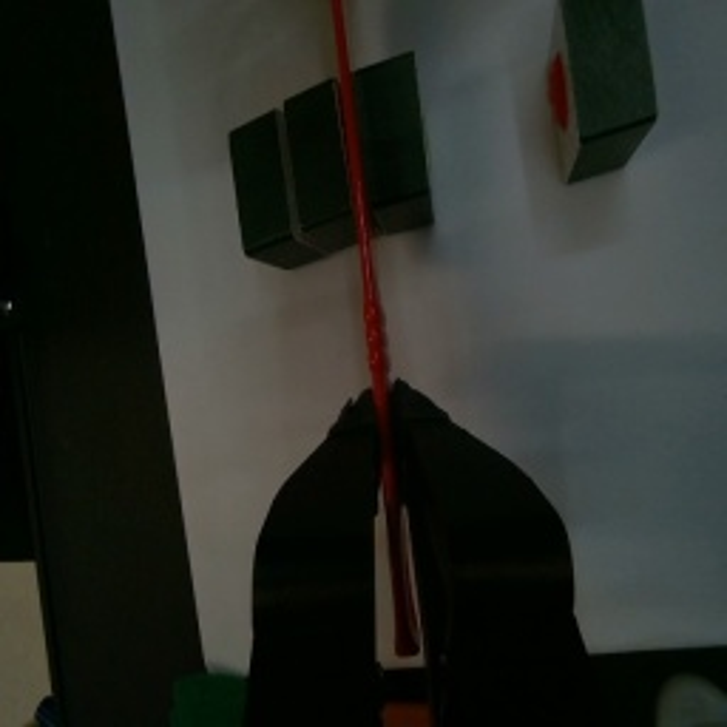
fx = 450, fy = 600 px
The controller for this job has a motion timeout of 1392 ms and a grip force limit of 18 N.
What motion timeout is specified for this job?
The specified motion timeout is 1392 ms.

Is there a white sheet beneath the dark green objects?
Yes, a white sheet lies beneath them.

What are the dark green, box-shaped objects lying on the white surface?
They appear to be rectangular blocks.

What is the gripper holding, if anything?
A thin red stick

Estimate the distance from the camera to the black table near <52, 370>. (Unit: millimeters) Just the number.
234

